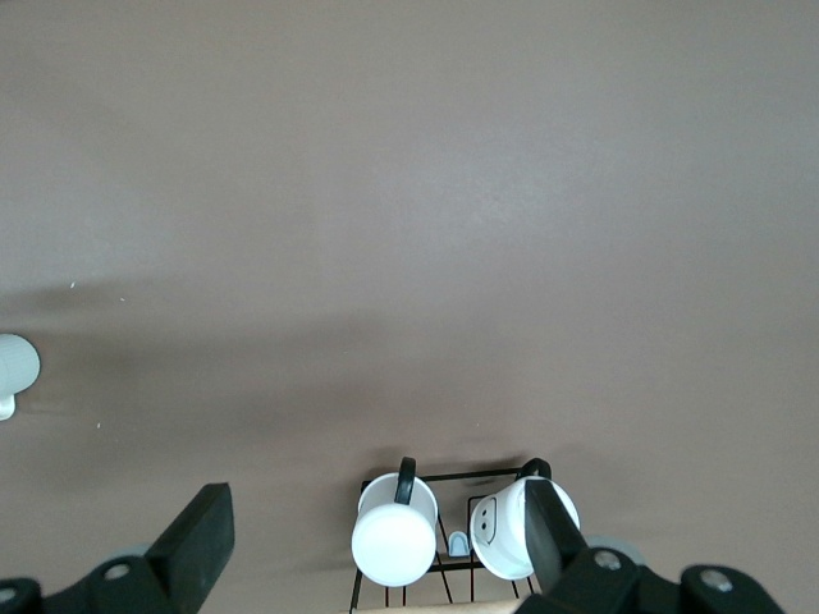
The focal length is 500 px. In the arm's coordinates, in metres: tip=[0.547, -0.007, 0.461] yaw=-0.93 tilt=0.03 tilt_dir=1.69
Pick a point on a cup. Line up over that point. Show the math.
Cup: at (393, 534)
Where the gripper would land: (409, 318)
Error right in the image ≈ -0.016 m
Error up in the image ≈ -0.202 m
Image right, in the arm's axes = (cos(yaw), sin(yaw)) = (cos(-0.93), sin(-0.93)) = (0.598, -0.802)
Image up, in the arm's axes = (-sin(yaw), cos(yaw)) = (0.802, 0.598)
Move = error right * image right + error up * image up = -0.016 * (0.598, -0.802) + (-0.202) * (0.802, 0.598) = (-0.172, -0.108) m
Target = tip + move = (0.547, -0.007) + (-0.172, -0.108) = (0.375, -0.115) m
Distance to move = sqrt((-0.172)^2 + (-0.108)^2) = 0.203 m
Lined up before moving (within 0.02 m)? 0.203 >= 0.02, so no
